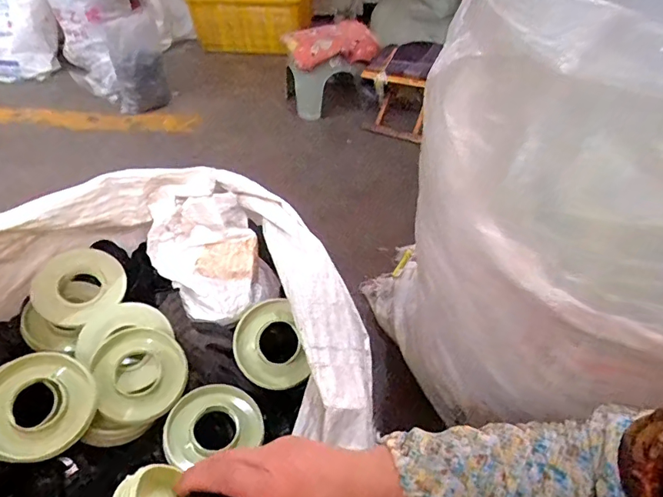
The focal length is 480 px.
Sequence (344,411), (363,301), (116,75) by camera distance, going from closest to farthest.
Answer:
(344,411)
(363,301)
(116,75)

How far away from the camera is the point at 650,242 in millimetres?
346

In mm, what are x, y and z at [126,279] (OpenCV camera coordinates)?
(-332, 50, 771)

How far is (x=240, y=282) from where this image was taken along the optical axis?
73.7cm

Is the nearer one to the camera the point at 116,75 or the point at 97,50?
the point at 116,75

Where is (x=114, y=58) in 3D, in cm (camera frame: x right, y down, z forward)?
(-96.6, -84.7, 211.5)

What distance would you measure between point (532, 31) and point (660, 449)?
0.957 feet

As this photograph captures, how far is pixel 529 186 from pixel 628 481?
0.23m

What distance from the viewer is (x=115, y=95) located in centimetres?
230.6

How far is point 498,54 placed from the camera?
0.40m

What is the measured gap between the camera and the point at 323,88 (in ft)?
7.51

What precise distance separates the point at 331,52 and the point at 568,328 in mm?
1969

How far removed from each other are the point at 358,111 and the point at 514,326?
189.9 centimetres

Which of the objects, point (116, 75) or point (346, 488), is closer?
point (346, 488)

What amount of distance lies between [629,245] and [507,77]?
0.548ft

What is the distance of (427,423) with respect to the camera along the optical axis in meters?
1.18

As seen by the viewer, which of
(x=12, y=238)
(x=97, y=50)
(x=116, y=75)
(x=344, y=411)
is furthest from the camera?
(x=97, y=50)

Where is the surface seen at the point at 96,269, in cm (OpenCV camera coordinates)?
(-37.9, 3.4, 76.6)

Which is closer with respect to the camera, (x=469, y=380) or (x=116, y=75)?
(x=469, y=380)

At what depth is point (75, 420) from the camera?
62.5cm

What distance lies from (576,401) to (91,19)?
2678 millimetres

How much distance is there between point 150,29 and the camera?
2088 mm

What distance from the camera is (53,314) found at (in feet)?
2.37
